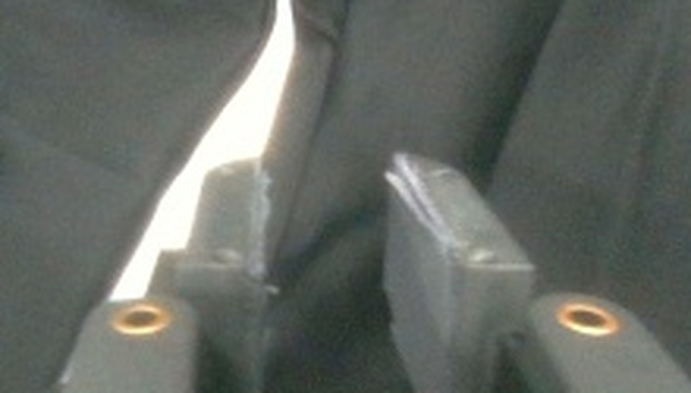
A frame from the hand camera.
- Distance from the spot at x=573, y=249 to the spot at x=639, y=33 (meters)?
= 0.040
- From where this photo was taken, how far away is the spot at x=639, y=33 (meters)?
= 0.126
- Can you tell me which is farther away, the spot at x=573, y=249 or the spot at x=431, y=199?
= spot at x=573, y=249
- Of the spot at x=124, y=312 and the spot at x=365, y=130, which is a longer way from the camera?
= spot at x=365, y=130
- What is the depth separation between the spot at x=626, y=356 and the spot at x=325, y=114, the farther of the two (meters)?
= 0.064
